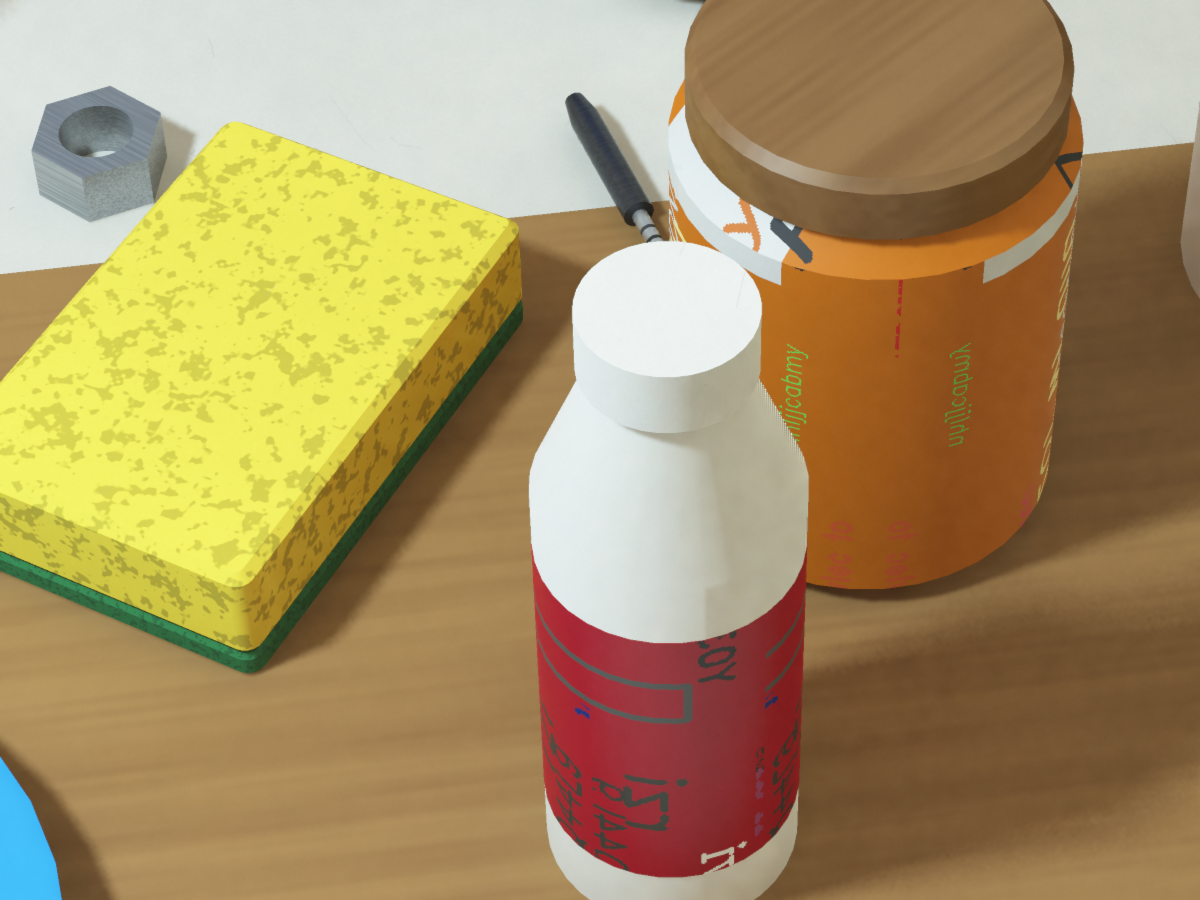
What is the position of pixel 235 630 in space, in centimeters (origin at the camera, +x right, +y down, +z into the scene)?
(-7.0, 3.4, 68.6)

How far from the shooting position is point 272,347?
0.71 meters

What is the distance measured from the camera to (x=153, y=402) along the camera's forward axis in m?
0.71

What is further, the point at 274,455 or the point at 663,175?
the point at 663,175

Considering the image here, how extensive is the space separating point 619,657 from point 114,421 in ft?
0.48

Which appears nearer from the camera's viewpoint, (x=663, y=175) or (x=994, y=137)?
(x=994, y=137)

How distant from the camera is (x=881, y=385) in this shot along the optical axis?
0.66 meters

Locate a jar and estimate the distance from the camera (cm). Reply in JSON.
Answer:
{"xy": [893, 254], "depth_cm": 63.6}

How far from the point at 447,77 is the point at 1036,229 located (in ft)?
0.69

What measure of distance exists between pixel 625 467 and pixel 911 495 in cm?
11.8

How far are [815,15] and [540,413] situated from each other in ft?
0.41

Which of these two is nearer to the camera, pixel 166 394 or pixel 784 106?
pixel 784 106

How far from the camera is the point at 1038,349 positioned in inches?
26.45

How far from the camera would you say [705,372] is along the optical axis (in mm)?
560

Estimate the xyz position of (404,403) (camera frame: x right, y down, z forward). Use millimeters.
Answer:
(-39, -9, 714)

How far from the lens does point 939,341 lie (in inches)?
25.59

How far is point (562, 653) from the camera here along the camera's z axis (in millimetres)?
611

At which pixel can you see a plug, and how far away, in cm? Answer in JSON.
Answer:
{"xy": [611, 166], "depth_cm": 78.0}

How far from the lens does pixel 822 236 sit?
637 mm
